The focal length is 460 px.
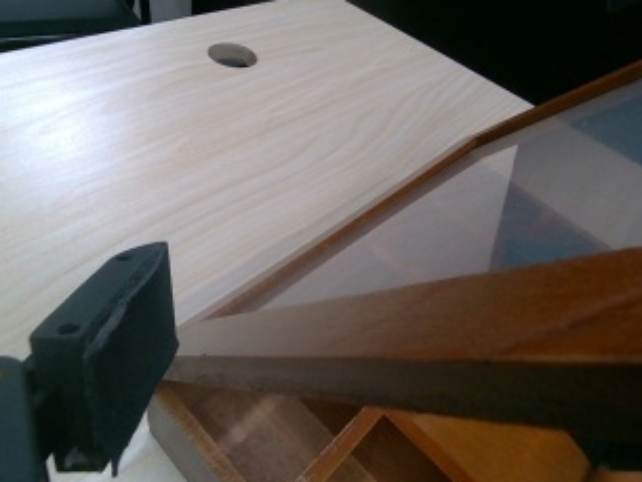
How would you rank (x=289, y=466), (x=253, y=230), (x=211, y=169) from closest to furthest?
(x=289, y=466) < (x=253, y=230) < (x=211, y=169)

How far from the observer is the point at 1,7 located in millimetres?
813

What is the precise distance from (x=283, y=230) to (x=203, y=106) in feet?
0.484

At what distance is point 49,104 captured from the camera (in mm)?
333

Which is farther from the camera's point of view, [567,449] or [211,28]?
[211,28]

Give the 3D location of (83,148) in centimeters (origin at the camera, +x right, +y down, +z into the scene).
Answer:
(-16.8, -6.6, 31.1)

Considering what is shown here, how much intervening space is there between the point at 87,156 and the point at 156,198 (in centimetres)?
6.3

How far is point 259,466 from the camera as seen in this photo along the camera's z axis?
0.202 m

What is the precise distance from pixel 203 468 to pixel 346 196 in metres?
0.227

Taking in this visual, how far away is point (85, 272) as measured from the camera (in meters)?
0.248

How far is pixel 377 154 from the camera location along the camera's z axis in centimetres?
39.4

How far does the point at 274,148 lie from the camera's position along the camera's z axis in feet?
1.196

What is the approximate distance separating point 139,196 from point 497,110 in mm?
391

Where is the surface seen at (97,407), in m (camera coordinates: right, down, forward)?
(-0.033, 0.024, 0.064)

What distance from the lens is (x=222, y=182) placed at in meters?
0.324

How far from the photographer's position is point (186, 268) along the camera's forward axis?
267 millimetres

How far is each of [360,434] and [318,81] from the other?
365 millimetres

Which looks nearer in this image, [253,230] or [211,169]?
[253,230]

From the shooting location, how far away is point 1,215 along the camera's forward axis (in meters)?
0.258

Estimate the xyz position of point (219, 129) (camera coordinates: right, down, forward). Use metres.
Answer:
(-0.082, -0.090, 0.364)

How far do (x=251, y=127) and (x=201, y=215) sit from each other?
0.368ft

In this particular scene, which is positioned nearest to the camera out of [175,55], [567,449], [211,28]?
[567,449]

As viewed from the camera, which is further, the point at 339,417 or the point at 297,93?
the point at 297,93
